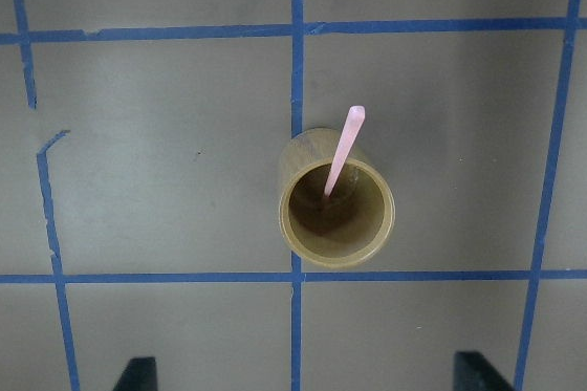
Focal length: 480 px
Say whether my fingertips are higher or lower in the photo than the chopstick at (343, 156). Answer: Lower.
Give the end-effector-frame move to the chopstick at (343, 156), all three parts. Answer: 0.035 m right / 0.065 m up / 0.145 m forward.
